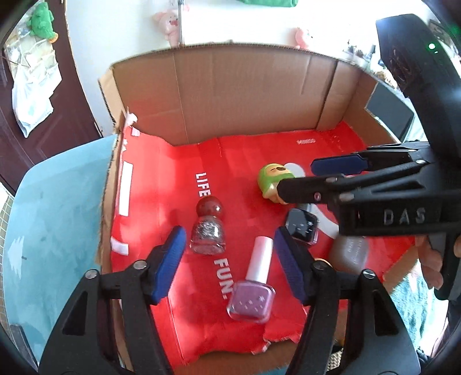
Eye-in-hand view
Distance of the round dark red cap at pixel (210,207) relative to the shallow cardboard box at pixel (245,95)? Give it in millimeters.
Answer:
The segment joining the shallow cardboard box at pixel (245,95) and the round dark red cap at pixel (210,207) has a length of 140 millimeters.
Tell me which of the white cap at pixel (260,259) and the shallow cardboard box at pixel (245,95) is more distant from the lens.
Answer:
Comparing the shallow cardboard box at pixel (245,95) and the white cap at pixel (260,259), the more distant object is the shallow cardboard box.
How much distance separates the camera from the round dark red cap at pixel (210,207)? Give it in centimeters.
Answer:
In this image, the depth of the round dark red cap at pixel (210,207) is roughly 16.3 centimeters.
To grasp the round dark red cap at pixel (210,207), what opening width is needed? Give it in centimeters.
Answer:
The width of the round dark red cap at pixel (210,207) is 2.5 centimeters.
